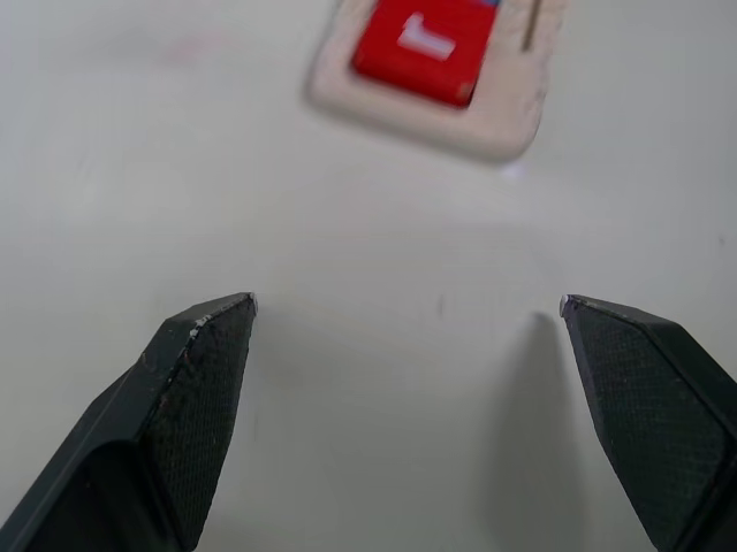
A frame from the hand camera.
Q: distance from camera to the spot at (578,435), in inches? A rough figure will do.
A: about 4in
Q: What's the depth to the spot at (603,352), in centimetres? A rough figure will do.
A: about 8cm
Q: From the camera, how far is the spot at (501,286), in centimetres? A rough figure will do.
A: about 11cm
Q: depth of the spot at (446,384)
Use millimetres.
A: about 104mm
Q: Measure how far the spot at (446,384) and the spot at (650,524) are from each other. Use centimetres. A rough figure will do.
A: about 5cm
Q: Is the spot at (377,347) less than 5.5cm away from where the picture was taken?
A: no
